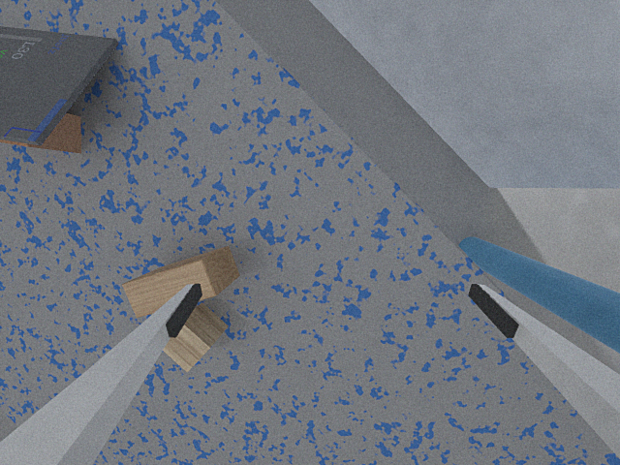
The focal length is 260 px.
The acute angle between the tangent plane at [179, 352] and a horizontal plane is 0°.
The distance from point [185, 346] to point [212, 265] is 8 cm.
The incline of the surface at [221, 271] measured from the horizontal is 90°.
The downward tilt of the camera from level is 77°.
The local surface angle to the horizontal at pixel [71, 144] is 90°.
